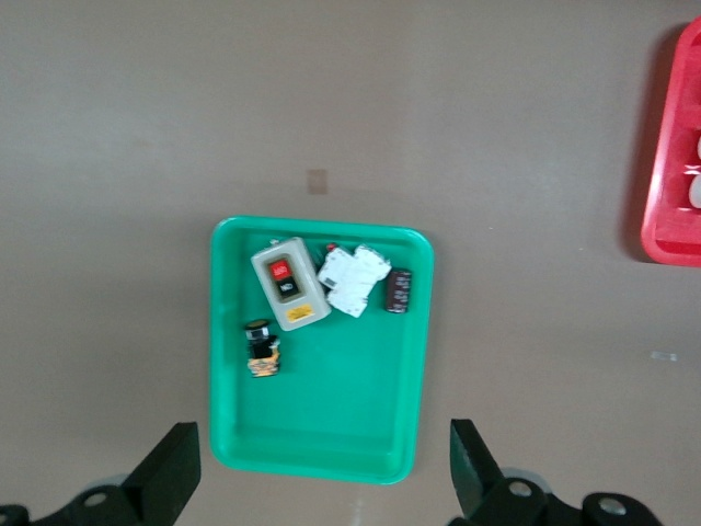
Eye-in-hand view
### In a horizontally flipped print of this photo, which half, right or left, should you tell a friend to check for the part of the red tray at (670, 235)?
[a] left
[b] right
[a] left

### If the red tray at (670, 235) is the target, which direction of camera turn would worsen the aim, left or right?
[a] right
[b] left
[b] left

